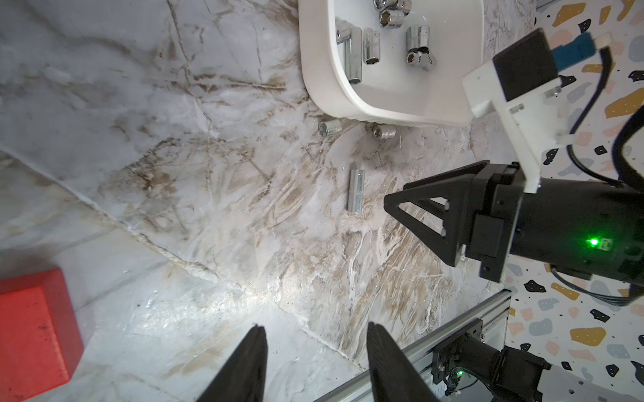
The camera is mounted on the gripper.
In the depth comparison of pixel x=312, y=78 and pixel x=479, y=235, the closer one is pixel x=479, y=235.
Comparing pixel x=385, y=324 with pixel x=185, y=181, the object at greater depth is pixel x=385, y=324.
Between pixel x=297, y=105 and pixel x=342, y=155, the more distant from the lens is pixel x=342, y=155.
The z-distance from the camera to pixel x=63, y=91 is 13.6 cm.
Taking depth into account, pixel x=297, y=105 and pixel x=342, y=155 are 7.2 cm apart.
